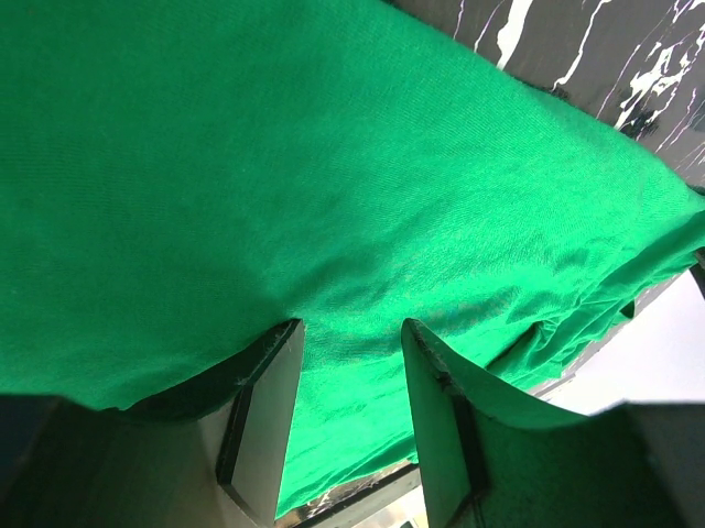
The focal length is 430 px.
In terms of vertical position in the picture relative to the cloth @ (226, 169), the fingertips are further down.
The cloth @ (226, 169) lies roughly 73 mm from the fingertips.
